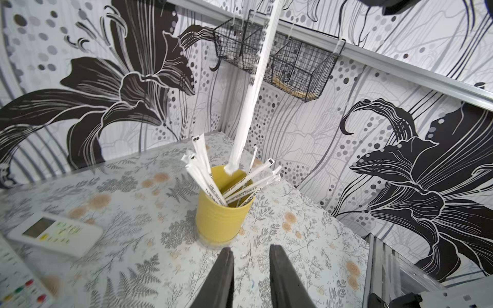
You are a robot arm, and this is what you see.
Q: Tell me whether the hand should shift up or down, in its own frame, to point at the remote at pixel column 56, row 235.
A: Down
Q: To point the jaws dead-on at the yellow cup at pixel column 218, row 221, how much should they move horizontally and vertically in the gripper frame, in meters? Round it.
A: Left: 0.06 meters, down: 0.17 meters
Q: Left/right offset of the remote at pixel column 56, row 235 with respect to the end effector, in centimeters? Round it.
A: Left: 36 centimeters
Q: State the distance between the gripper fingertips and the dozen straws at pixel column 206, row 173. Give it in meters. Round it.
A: 0.23 meters
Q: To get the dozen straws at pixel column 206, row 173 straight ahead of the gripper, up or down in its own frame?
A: Down
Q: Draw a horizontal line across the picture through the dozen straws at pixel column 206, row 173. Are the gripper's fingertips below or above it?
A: Below
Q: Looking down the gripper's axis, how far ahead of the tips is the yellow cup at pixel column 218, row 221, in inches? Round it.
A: 7 inches
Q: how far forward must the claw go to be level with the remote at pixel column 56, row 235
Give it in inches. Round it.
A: 6 inches
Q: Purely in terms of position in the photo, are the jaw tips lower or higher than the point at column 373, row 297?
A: Higher
